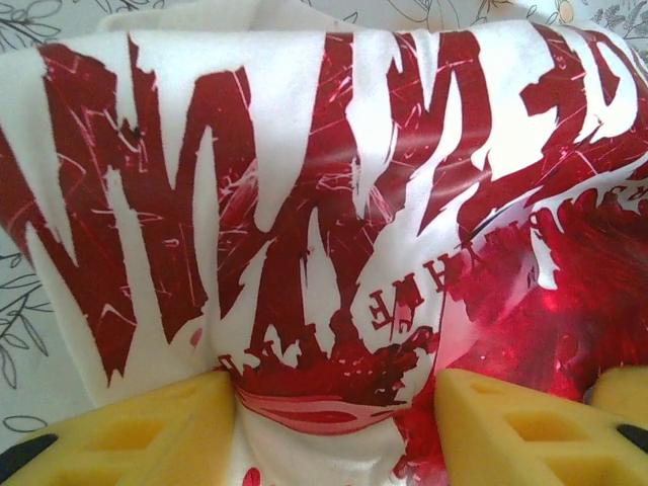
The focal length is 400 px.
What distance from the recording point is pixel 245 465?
0.090m

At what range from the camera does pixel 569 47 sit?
0.089 meters

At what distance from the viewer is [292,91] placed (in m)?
0.071

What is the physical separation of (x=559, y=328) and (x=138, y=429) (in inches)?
3.89

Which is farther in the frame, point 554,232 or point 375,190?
point 554,232

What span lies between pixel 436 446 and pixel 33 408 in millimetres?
88

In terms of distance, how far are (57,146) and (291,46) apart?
4.4cm

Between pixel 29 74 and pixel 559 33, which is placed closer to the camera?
pixel 29 74

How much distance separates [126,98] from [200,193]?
20 mm

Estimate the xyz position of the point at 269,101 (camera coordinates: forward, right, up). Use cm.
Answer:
(7.0, -1.0, 2.5)

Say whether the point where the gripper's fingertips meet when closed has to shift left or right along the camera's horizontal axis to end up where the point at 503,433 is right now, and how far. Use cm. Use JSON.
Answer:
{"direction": "right", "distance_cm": 2.7}

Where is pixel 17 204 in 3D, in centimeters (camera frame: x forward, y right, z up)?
(6.4, -5.1, 0.7)

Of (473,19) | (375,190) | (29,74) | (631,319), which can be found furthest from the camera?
(473,19)

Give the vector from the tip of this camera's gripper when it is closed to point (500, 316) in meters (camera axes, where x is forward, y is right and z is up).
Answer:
(0.003, 0.041, 0.016)

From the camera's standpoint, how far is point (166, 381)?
0.081m

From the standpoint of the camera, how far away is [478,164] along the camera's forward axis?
0.087 meters

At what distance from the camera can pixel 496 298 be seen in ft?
0.320

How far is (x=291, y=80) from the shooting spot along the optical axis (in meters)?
0.071

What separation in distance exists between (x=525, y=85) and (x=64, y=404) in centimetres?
11.9

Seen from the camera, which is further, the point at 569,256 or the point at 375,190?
the point at 569,256

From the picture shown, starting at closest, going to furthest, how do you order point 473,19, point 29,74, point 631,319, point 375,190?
point 29,74
point 375,190
point 631,319
point 473,19

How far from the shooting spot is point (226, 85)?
69 mm

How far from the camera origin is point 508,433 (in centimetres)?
6.3

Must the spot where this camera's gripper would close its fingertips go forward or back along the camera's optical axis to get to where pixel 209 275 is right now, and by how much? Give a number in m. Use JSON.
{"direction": "back", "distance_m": 0.017}

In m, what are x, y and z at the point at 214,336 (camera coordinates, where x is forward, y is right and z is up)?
(0.081, -0.023, -0.019)

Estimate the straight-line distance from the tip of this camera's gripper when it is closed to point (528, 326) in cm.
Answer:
5.1
